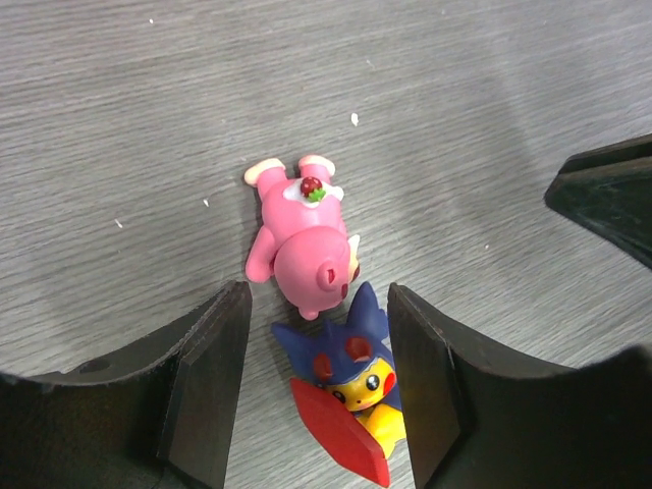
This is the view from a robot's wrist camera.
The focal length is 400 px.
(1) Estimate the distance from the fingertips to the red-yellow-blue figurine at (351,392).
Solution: 1.5 in
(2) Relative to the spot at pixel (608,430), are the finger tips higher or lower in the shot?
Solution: higher
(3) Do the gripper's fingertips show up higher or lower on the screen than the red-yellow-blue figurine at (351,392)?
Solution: higher
